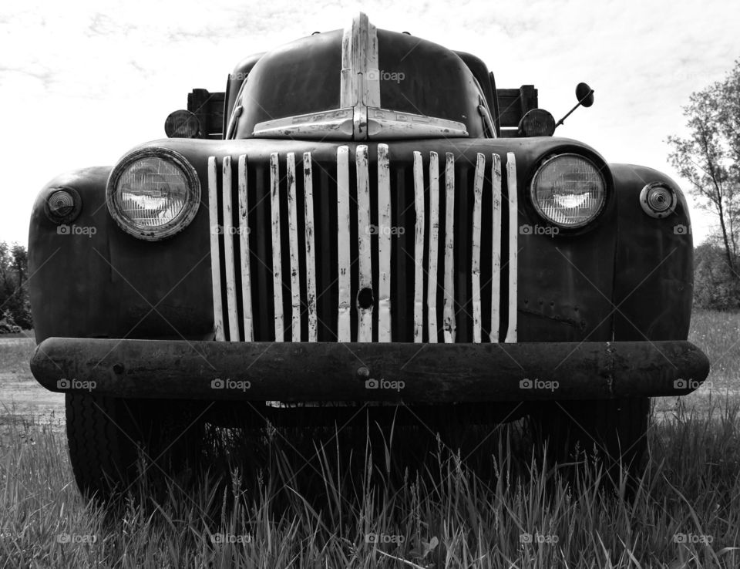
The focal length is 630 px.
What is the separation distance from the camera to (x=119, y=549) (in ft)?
6.23

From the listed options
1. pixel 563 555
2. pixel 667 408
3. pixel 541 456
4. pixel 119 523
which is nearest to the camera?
pixel 563 555

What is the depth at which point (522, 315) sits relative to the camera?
2096 mm

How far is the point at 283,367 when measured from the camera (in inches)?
71.1

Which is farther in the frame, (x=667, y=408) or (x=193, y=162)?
(x=667, y=408)

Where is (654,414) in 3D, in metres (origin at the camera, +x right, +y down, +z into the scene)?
(1.76, 0.80, 3.86)

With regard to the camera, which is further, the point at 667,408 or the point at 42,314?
the point at 667,408

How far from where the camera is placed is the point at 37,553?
1849 millimetres

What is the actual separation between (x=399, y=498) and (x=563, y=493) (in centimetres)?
58

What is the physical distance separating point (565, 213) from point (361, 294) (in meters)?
0.74

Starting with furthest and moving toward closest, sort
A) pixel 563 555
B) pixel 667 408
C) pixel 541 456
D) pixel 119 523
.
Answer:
pixel 667 408 > pixel 541 456 > pixel 119 523 > pixel 563 555

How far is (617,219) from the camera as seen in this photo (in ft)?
6.96

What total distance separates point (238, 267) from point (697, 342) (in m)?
7.27

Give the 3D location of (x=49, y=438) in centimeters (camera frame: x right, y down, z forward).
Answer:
(-158, 76, 309)

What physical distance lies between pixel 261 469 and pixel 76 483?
2.16 ft

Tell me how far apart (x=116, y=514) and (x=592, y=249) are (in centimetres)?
185

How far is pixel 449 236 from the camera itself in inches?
81.2

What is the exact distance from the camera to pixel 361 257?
203 cm

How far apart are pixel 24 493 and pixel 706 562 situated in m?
2.29

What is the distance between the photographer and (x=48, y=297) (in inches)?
82.4

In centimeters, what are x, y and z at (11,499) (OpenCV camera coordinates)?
(-127, 76, 221)

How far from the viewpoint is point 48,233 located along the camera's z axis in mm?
2094

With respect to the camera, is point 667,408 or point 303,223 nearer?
point 303,223
